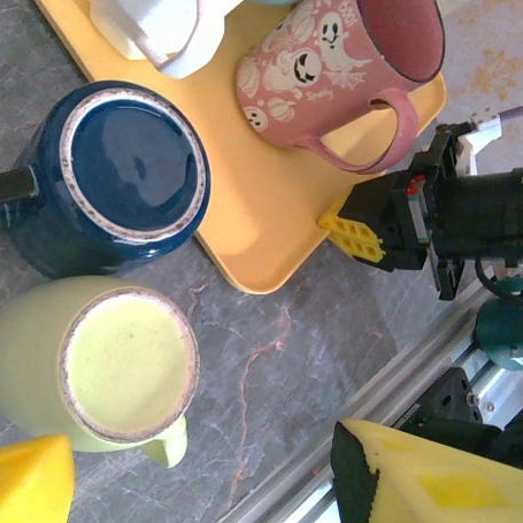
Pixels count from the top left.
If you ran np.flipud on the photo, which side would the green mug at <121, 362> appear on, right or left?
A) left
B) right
A)
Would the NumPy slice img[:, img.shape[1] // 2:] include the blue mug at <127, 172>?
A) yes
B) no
B)
